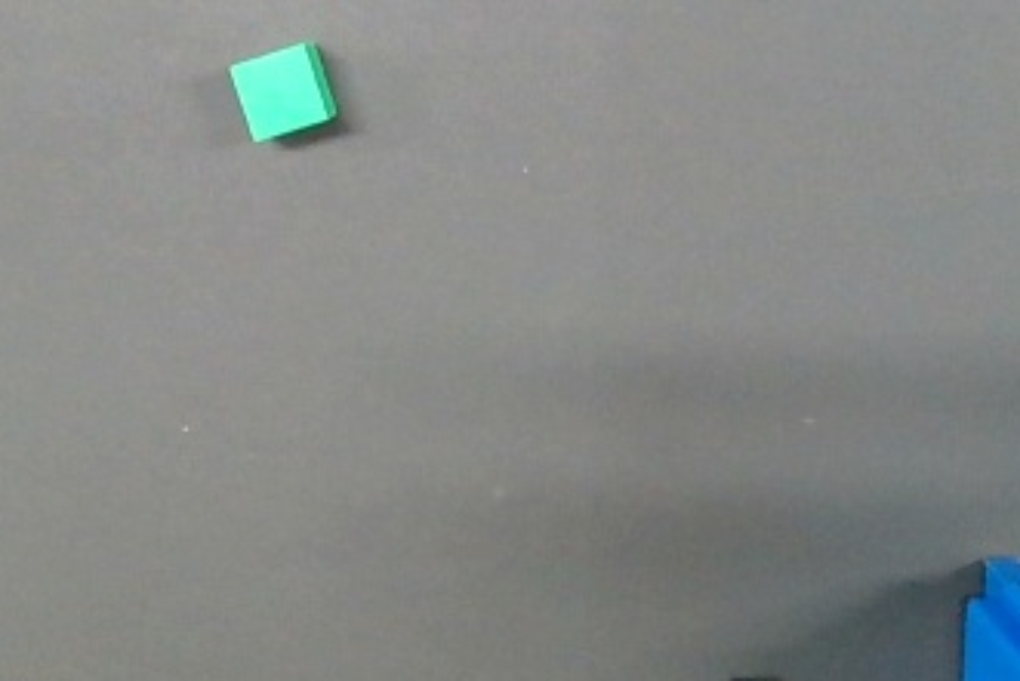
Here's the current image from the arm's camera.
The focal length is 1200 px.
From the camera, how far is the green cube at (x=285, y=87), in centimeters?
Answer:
~52.7 cm
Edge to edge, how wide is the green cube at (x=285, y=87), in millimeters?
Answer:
~41 mm
